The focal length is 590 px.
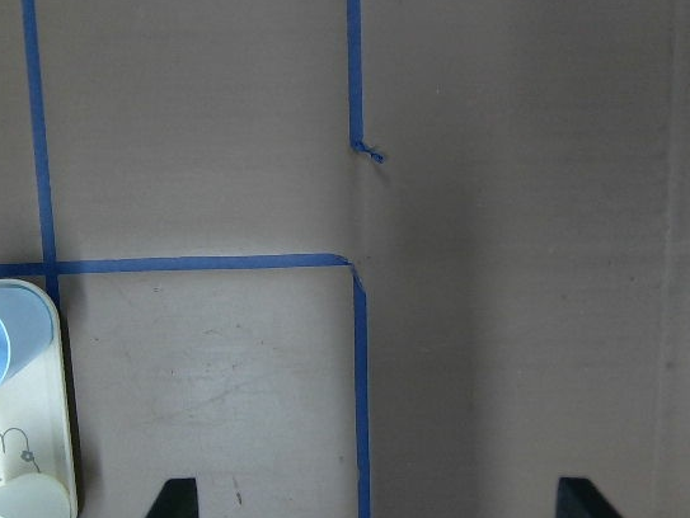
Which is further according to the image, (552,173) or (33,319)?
(552,173)

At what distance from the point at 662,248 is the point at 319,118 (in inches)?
11.12

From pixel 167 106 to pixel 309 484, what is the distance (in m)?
0.317

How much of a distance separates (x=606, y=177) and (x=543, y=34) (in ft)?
0.383

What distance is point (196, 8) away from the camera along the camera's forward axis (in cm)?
43.8

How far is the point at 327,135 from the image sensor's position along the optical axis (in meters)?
0.448

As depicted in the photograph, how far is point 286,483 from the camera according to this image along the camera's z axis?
47.3 cm

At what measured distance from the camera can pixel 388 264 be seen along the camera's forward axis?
1.501ft

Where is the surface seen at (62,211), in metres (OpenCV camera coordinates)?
(-0.216, -0.036, 0.450)

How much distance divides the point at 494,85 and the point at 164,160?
0.254 metres

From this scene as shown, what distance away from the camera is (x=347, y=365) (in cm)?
46.4

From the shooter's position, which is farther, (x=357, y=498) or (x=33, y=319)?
(x=357, y=498)

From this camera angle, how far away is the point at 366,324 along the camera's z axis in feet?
1.515

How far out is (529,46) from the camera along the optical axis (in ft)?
1.456

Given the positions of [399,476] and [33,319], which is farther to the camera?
[399,476]

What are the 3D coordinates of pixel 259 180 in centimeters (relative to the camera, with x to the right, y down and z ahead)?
(-6.5, -5.9, 45.0)

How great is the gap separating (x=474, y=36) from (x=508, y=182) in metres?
0.111

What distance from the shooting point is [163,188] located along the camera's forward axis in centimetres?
45.0

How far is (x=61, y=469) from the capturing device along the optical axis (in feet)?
1.533

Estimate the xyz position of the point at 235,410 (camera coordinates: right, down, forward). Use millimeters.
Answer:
(-87, 122, 466)

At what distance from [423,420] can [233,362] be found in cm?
15.9
